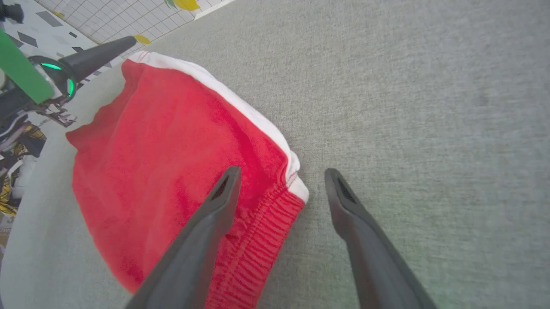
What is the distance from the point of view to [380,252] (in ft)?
0.205

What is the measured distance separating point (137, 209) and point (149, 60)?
185 millimetres

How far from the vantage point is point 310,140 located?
0.133m

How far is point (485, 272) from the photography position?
0.079 m

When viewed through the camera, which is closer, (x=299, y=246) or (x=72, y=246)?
(x=299, y=246)

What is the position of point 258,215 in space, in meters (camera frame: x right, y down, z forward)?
(-0.009, 0.035, 0.119)

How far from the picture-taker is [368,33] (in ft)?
0.466

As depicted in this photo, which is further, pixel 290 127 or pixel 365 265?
pixel 290 127

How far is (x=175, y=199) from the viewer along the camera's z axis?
15.7 centimetres

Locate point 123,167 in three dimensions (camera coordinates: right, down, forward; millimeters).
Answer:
(-153, 15, 212)

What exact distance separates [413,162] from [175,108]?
7.74 inches

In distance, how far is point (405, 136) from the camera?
0.108m

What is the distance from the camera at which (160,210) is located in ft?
0.530

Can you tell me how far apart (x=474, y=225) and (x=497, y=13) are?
4.60 inches

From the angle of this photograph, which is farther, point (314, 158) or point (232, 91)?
point (232, 91)

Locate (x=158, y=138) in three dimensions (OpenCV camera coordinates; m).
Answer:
(-0.111, -0.014, 0.202)

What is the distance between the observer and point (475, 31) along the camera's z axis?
111 millimetres

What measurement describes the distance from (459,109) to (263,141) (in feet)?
0.346

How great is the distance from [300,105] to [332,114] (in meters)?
0.024

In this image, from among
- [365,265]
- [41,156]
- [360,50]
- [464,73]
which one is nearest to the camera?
[365,265]

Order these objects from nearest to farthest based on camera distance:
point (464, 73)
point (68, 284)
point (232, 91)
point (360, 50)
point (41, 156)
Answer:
point (464, 73) < point (360, 50) < point (232, 91) < point (68, 284) < point (41, 156)

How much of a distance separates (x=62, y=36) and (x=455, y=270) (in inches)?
59.10

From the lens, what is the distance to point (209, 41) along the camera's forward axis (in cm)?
24.1
